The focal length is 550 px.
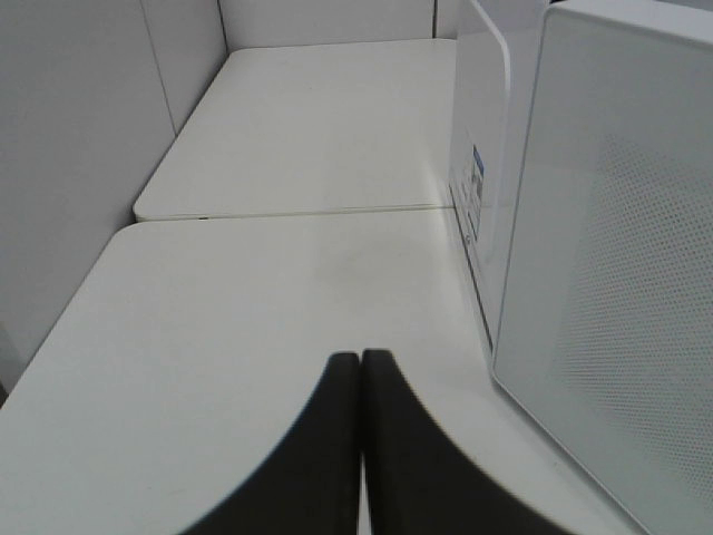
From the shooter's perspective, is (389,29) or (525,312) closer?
(525,312)

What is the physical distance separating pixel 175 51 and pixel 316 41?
39.2 centimetres

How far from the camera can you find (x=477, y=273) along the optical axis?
17.35 inches

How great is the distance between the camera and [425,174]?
0.65 metres

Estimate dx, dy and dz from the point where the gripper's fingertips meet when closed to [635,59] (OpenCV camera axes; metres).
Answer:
(0.107, -0.102, 0.091)

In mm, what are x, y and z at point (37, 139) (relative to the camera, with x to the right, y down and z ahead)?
(-253, -82, 443)

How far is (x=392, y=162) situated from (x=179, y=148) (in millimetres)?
284

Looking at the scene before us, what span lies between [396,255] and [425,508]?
1.502 feet

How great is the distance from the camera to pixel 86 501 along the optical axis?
0.33m

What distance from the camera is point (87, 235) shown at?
0.52 meters

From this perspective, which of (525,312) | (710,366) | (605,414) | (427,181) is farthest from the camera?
(427,181)

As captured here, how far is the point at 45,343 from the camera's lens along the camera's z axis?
44.6 centimetres

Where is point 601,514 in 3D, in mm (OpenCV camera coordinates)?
(139, 153, 313)

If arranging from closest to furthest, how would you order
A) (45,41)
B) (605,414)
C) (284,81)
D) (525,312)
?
1. (605,414)
2. (525,312)
3. (45,41)
4. (284,81)

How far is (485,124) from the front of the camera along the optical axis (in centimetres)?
38.7

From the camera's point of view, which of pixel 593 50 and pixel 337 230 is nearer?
pixel 593 50

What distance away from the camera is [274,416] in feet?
1.24

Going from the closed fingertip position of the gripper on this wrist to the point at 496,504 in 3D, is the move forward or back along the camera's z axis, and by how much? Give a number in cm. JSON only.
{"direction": "back", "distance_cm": 5.5}

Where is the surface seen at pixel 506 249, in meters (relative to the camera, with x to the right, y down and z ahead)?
(0.089, 0.003, 0.322)

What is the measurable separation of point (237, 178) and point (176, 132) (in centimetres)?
16.7

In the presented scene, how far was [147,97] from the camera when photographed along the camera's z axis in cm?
65.5

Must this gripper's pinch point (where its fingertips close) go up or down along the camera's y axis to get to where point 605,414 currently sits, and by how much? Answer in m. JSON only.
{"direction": "down", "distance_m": 0.058}

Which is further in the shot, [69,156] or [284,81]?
[284,81]

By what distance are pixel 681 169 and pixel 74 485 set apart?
371 mm

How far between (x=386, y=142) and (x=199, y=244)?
0.960 feet

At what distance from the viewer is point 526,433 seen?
0.36 metres

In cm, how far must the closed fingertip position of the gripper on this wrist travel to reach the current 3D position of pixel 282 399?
28.4
